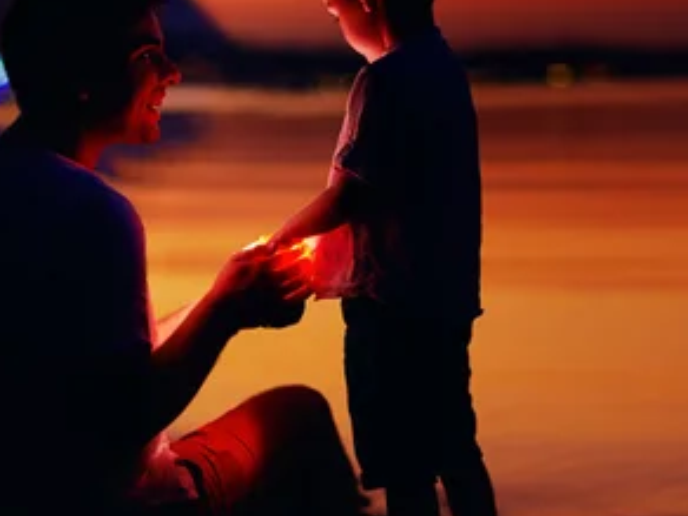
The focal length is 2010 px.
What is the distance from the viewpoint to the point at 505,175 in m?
32.4

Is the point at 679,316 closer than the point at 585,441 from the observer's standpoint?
No

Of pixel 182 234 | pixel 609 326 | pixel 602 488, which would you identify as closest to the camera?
pixel 602 488

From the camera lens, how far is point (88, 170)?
11.6 feet

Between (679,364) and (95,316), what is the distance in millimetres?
7706

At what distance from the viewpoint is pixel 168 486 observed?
3.65 meters

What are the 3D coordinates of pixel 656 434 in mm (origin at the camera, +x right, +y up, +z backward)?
(1351, -765, -8688)

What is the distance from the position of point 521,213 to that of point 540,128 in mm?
35540

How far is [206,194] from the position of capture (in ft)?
92.5

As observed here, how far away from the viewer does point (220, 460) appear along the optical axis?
151 inches

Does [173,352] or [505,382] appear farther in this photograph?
[505,382]

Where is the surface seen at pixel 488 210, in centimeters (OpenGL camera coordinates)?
(173, 56, -2390)

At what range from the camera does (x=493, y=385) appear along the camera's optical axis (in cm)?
1001

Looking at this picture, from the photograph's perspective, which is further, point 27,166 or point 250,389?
point 250,389

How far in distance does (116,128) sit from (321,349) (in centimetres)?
759

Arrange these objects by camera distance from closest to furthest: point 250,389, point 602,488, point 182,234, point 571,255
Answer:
point 602,488, point 250,389, point 571,255, point 182,234

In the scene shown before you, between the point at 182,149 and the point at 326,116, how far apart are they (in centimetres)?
3160

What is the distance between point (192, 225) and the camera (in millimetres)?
22161

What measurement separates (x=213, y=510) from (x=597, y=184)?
84.1 ft

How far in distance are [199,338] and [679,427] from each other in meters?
5.68

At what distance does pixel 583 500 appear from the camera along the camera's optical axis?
7.36 m

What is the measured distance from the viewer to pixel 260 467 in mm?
3941

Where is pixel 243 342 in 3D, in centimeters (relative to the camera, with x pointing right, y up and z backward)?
(-57, -49, -1157)
